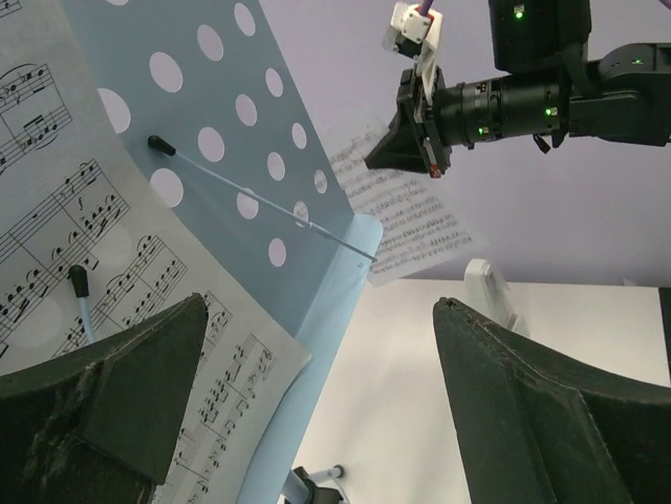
How much do the fingers need to go left or right to get in line with the page at column 80, row 205? Left by 0.103 m
How far should I advance the hand so its fingertips are level with the page at column 80, row 205? 0.046 m
